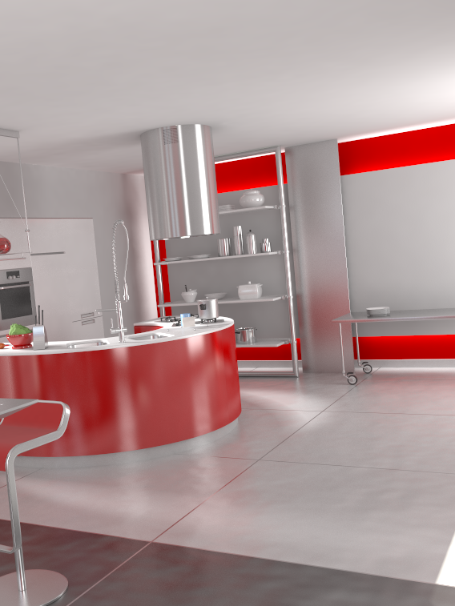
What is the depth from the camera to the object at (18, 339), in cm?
559.4
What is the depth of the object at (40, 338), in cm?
541.0
